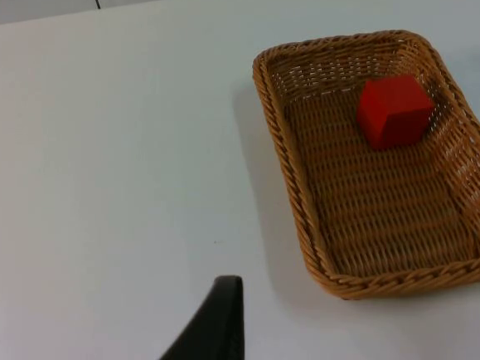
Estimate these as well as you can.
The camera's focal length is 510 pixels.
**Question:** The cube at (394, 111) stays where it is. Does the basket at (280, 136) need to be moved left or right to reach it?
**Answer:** right

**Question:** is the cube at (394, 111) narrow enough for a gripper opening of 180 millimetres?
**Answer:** Yes.

